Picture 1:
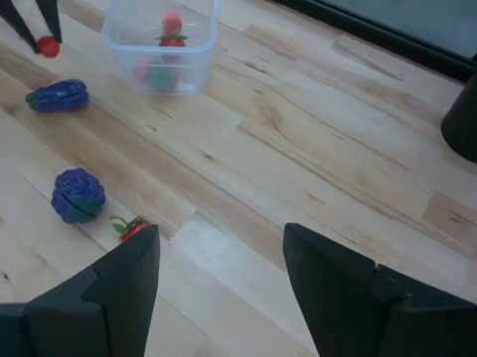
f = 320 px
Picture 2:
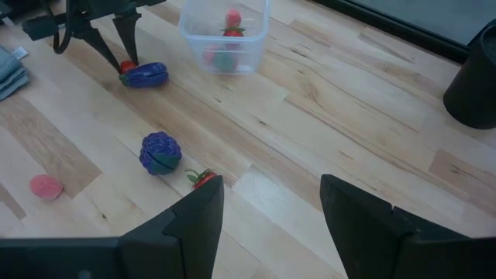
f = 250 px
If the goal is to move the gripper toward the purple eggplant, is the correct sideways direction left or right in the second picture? left
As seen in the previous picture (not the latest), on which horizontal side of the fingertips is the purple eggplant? left
